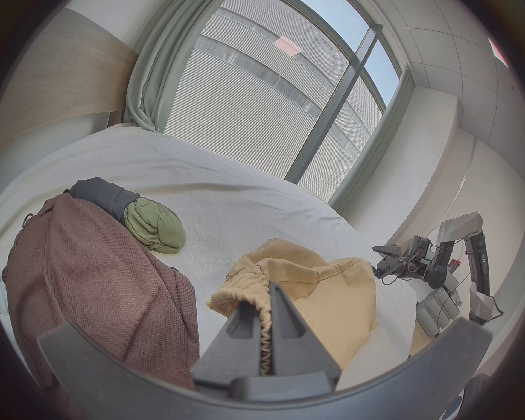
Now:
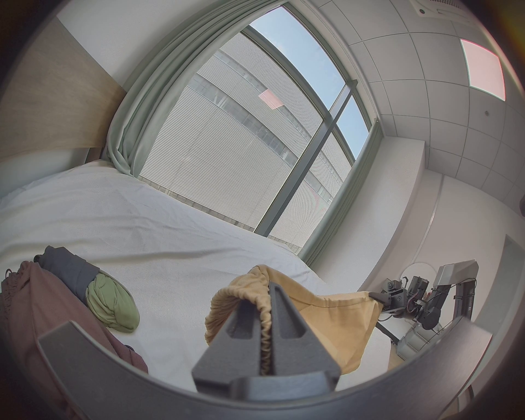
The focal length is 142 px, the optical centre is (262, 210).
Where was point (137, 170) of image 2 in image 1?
[162, 126]
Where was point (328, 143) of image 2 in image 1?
[355, 90]
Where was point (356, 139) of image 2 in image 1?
[387, 84]
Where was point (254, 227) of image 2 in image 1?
[283, 176]
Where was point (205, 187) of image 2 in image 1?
[232, 136]
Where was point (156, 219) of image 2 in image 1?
[190, 162]
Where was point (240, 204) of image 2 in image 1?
[268, 151]
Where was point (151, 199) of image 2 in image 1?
[181, 148]
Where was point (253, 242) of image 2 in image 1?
[285, 186]
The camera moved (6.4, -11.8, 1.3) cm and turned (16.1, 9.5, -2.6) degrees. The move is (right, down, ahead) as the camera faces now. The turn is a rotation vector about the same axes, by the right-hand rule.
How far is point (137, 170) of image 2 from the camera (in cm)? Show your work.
Same point in image 1: (162, 126)
Lens distortion: too large to triangulate
Estimated depth ~ 79.6 cm
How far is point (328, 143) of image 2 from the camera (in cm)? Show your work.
Same point in image 1: (355, 90)
Lens distortion: too large to triangulate
Estimated depth ~ 158.0 cm
